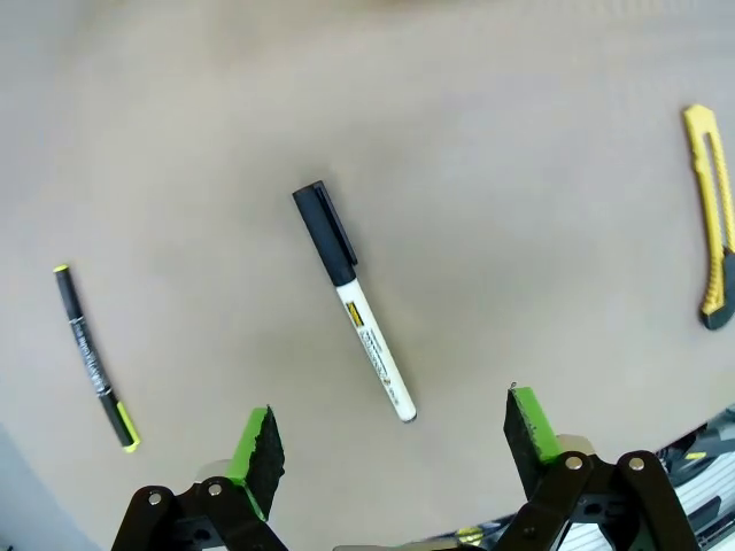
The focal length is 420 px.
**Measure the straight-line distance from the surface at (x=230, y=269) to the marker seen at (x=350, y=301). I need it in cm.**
6.5 cm

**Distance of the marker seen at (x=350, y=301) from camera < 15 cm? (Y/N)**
N

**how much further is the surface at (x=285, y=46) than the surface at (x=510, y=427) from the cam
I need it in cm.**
5.1 cm

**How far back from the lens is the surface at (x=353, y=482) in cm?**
24.6 cm

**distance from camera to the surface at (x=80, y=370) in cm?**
23.0 cm

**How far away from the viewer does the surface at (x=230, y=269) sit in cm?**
20.9 cm

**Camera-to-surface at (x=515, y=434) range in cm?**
11.9 cm

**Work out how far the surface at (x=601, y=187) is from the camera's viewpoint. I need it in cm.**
19.2 cm

